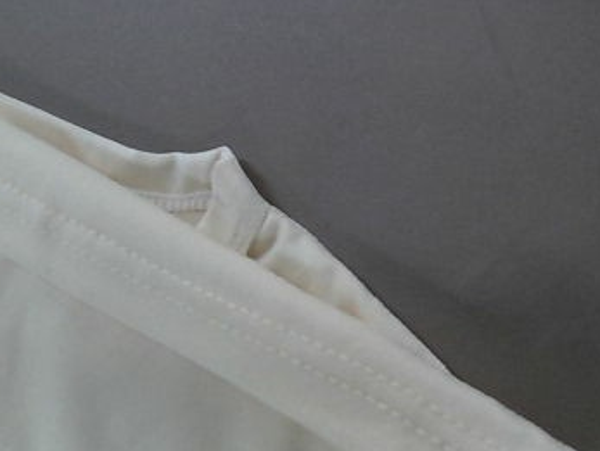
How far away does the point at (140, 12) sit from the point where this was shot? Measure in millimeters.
approx. 232 mm
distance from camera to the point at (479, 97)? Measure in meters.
approx. 0.196 m
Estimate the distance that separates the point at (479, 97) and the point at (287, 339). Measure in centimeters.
approx. 7.7 cm
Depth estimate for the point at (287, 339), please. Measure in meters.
approx. 0.201 m
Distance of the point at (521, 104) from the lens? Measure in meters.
approx. 0.192 m
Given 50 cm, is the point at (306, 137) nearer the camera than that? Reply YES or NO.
YES
